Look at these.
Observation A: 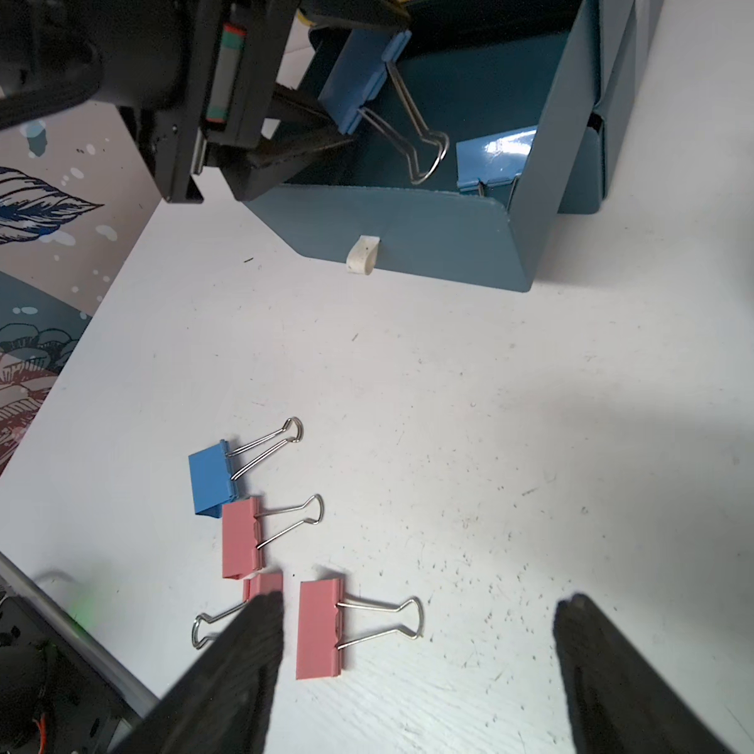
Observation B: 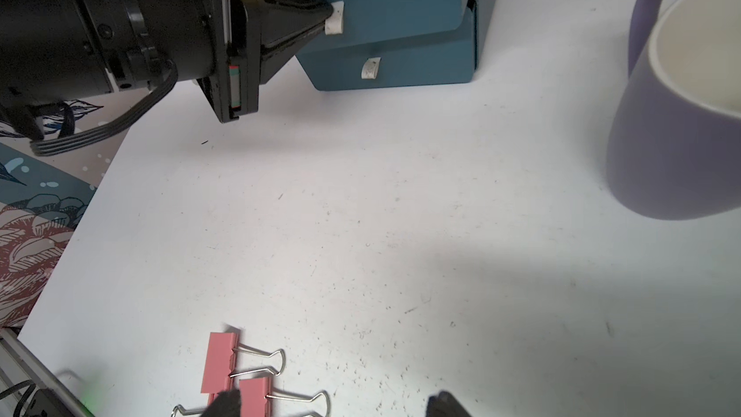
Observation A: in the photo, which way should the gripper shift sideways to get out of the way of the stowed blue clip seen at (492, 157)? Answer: Left.
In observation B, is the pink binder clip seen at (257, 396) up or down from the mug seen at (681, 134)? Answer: Down.
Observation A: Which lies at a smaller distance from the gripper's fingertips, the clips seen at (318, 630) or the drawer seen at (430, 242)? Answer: The drawer.
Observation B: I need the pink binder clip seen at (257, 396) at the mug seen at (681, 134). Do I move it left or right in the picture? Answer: Right.
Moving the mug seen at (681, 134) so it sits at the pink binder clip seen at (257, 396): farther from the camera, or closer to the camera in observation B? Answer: Farther.
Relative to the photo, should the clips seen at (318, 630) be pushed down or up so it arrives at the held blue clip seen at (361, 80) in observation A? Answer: Up.
